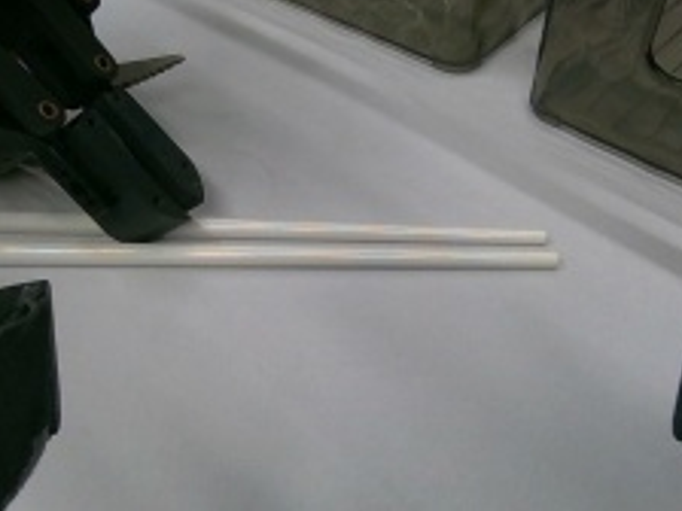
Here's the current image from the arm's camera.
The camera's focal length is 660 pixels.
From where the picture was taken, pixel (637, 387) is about 16.1 cm away.
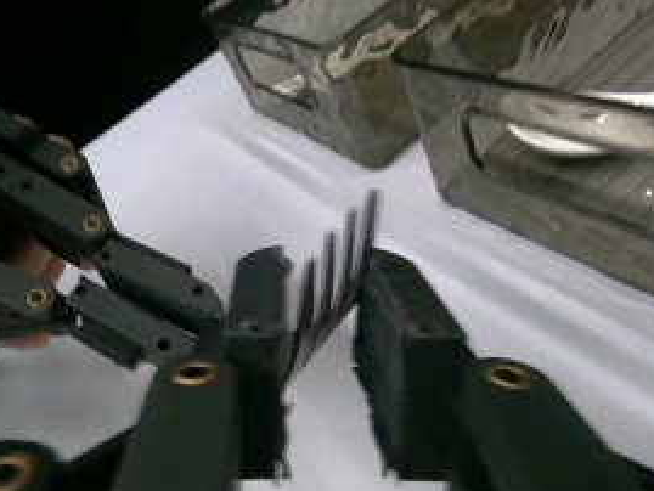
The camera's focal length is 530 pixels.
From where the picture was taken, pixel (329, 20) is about 39.6 cm away.
